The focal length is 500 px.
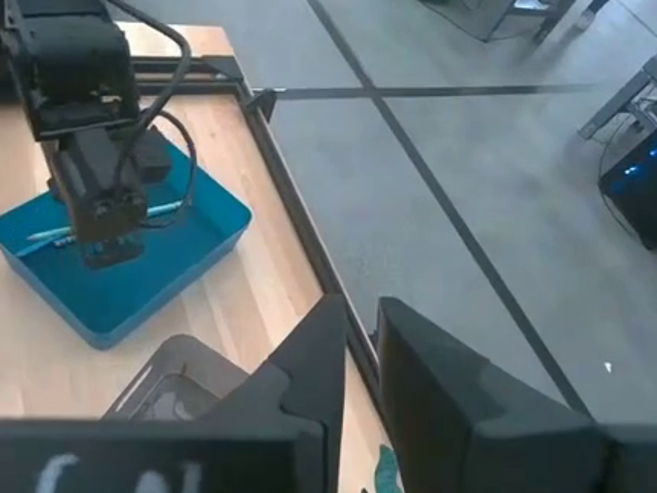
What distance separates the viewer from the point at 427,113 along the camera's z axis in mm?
2642

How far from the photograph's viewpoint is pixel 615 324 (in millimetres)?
2222

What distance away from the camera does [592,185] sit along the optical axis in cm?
281.6

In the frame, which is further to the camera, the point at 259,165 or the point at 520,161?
the point at 520,161

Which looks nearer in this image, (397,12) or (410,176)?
(410,176)

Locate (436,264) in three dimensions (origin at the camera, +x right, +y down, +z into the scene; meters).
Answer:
(0.440, 0.075, 2.041)

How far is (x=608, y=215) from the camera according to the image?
2.698m

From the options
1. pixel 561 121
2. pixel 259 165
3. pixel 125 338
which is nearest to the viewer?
pixel 125 338

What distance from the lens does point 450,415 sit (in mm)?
65

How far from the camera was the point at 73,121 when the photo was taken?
0.349 metres

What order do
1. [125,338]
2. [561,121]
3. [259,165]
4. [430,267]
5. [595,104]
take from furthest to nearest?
[595,104] → [561,121] → [430,267] → [259,165] → [125,338]

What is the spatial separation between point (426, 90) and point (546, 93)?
0.991m

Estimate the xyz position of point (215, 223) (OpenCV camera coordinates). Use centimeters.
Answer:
(-16.2, -3.3, 69.6)

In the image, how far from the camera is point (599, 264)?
2.425m

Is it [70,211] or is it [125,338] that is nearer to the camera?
[70,211]

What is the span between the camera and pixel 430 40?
3137 millimetres

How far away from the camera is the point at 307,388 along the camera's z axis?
0.223ft

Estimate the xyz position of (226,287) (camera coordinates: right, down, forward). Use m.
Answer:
(-0.137, 0.055, 0.651)

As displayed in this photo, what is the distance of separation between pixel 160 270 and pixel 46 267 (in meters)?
0.134

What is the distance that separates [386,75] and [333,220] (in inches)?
45.54

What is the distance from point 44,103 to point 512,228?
2277 millimetres

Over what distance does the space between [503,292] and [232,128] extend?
1596 millimetres

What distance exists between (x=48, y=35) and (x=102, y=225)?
0.443 feet
